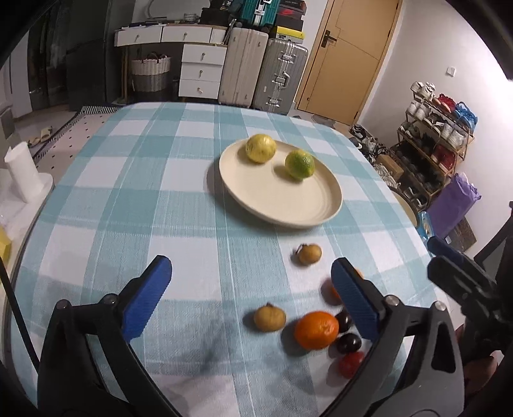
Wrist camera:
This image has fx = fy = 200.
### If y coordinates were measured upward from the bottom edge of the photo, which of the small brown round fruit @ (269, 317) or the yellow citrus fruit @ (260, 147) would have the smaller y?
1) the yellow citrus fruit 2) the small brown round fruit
2)

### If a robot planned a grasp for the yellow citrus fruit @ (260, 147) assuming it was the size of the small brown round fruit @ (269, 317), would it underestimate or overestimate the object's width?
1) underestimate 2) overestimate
1)

